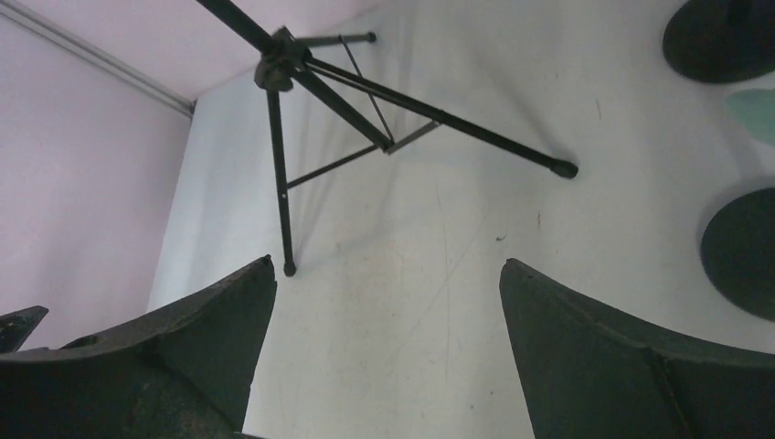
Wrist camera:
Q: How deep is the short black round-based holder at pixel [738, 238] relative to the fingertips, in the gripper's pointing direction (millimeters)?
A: 112 mm
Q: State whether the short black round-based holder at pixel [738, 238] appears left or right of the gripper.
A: Right
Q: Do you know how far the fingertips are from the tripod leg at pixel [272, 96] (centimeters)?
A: 29.4 cm
